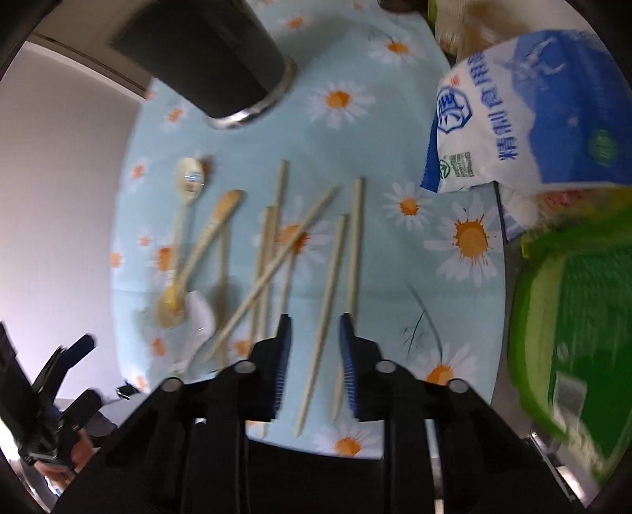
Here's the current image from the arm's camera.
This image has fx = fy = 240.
[request] From this vantage point, how far off is point (x=333, y=223)?
[reply] 179 mm.
[request] how far away is point (x=254, y=155) from the camera in this shot
[reply] 204 mm.
[request] the depth at point (x=243, y=408)?
[reply] 63 mm.
[request] What's the camera-distance offset of point (x=138, y=142) beyond point (x=480, y=90)?
[reply] 177 mm.
[request] Depth check: is point (x=354, y=320) in front of point (x=273, y=149) from the camera's point of view? (yes/no)
[reply] Yes.
